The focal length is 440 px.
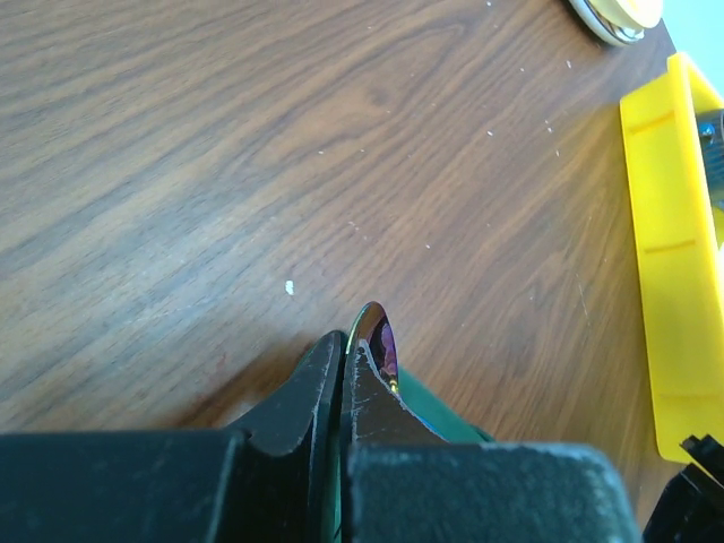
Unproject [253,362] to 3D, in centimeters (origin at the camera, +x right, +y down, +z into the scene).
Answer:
(-4.6, 3.5, 17.4)

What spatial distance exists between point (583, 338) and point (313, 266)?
0.741 feet

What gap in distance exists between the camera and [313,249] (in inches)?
7.90

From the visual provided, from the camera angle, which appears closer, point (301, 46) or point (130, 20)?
point (130, 20)

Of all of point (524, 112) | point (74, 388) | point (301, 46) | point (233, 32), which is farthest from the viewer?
point (524, 112)

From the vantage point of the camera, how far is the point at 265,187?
0.629 feet

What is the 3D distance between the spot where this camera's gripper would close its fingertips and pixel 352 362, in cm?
3.2

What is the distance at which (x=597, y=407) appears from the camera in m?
0.316

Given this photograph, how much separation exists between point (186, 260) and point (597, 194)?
35.1cm

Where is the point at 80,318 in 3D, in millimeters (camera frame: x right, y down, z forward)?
(-94, 14, 143)

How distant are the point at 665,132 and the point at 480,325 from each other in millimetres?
293

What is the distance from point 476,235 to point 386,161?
2.99 inches

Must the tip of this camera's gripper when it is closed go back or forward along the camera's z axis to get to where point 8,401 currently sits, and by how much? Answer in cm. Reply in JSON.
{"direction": "back", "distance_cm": 2.0}

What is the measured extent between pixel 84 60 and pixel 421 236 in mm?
167

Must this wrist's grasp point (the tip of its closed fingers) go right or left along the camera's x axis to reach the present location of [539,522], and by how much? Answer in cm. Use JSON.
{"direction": "right", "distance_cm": 2.0}

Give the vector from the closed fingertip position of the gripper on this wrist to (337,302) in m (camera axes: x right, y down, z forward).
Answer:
(-0.006, -0.012, 0.055)

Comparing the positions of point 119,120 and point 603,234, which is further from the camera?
point 603,234

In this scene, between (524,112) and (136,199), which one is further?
(524,112)

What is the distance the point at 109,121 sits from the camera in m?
0.159

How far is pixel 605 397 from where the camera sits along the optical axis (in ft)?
1.067

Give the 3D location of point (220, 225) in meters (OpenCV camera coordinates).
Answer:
(-0.060, -0.020, 0.177)

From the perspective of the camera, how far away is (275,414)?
83 millimetres

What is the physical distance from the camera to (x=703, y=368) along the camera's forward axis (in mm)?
340

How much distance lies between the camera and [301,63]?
0.710 ft

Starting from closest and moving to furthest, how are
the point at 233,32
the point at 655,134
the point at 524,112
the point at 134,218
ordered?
the point at 134,218 → the point at 233,32 → the point at 524,112 → the point at 655,134

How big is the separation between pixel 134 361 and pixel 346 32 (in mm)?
197

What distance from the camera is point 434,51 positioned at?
28.3cm
